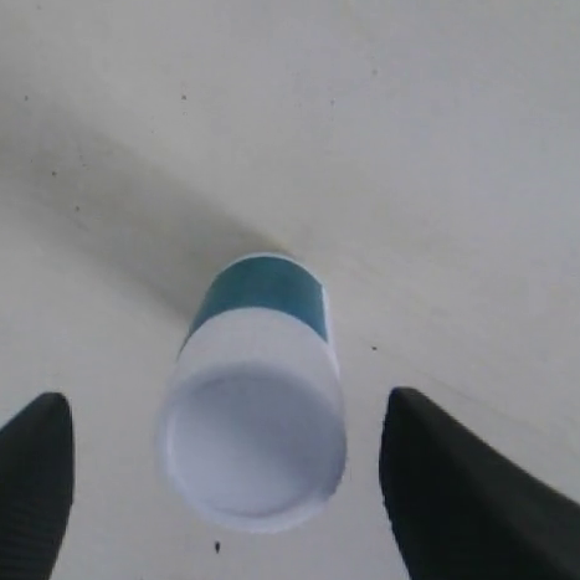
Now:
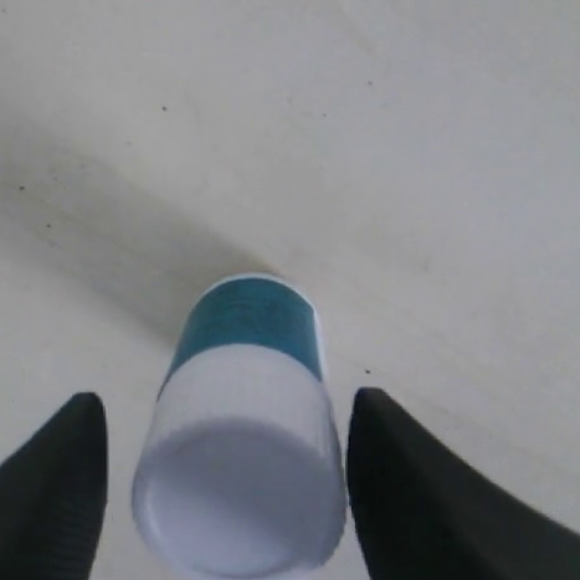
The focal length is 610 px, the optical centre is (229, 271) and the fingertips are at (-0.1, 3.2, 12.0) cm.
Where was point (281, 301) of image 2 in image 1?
[291, 275]
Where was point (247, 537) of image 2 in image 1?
[259, 474]
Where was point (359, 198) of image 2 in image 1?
[365, 183]
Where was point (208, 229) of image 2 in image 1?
[224, 210]
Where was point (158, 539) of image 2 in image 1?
[177, 473]
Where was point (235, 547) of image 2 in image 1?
[247, 483]
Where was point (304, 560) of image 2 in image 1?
[311, 497]
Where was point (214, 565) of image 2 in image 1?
[228, 501]
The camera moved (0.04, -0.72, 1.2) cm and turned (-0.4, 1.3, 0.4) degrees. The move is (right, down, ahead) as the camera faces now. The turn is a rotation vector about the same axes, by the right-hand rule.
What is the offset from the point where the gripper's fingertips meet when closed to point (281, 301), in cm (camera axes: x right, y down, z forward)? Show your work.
Same point in image 1: (291, 275)
Lens distortion: small
With the camera's turn undone = (291, 275) rotated by (0.4, -1.3, -0.4) degrees = (277, 270)
Parallax in y = 270 − 301 = -31 px
Pixels from centre = 270 − 271 = -1 px
Depth = (focal length × move down − pixels from centre × move ahead) ÷ parallax = (610 × (-0.72) − (-1) × 1.2) ÷ (-31) = (-439.2 − (-1.2)) ÷ (-31) = -438 ÷ (-31) = 14.1 cm
Right of the camera = (x − centre x) × depth ÷ focal length = (281 − 229) × 14.1 ÷ 610 = 1.2 cm
Down from the camera = (y − centre y) × depth ÷ focal length = (301 − 271) × 14.1 ÷ 610 = 0.7 cm
Offset = (right, down, depth) − fingertips = (1.2, 0.7, 14.1) − (-0.1, 3.2, 12.0) = (1.3, -2.5, 2.1) cm
Between the fingers? no
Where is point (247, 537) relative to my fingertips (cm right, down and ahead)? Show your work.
Same point in image 1: (259, 474)
Lens distortion: small
With the camera's turn undone = (259, 474) rotated by (0.4, -1.3, -0.4) degrees = (246, 469)
Parallax in y = 469 − 537 = -68 px
Pixels from centre = 469 − 271 = 198 px
Depth = (focal length × move down − pixels from centre × move ahead) ÷ parallax = (610 × (-0.72) − 198 × 1.2) ÷ (-68) = (-439.2 − 237.6) ÷ (-68) = -676.8 ÷ (-68) = 10.0 cm
Right of the camera = (x − centre x) × depth ÷ focal length = (247 − 229) × 10.0 ÷ 610 = 0.3 cm
Down from the camera = (y − centre y) × depth ÷ focal length = (537 − 271) × 10.0 ÷ 610 = 4.4 cm
Offset = (right, down, depth) − fingertips = (0.3, 4.4, 10.0) − (-0.1, 3.2, 12.0) = (0.4, 1.2, -2.0) cm
Between the fingers? yes
